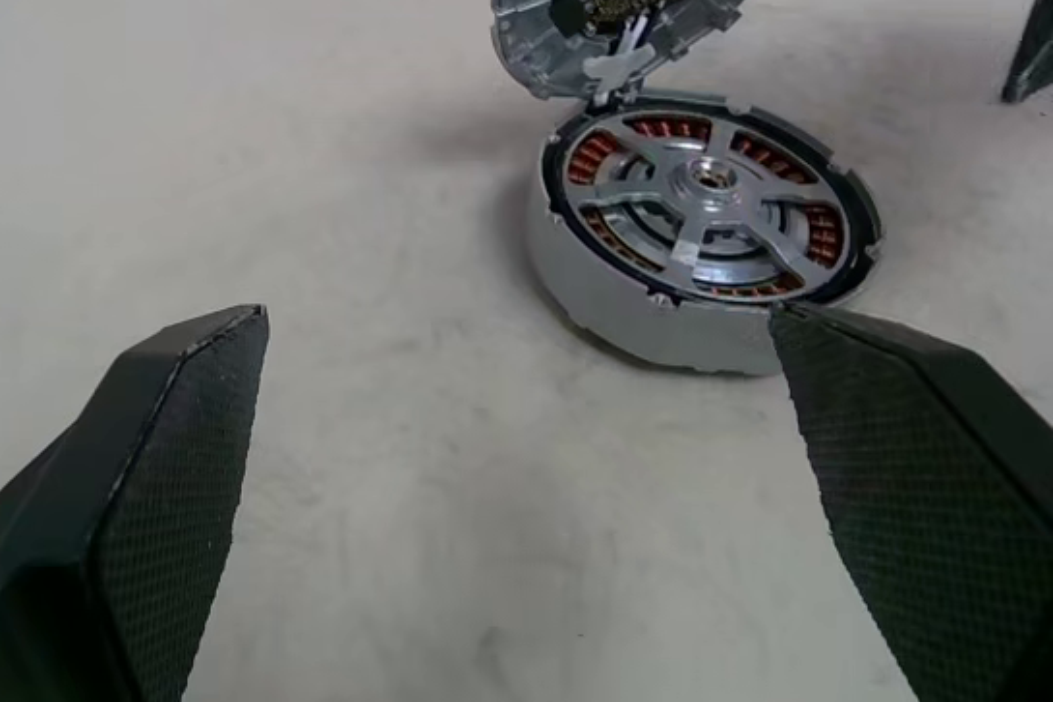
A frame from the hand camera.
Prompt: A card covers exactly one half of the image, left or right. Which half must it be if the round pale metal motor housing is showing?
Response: left

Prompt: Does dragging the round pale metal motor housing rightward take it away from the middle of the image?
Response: yes

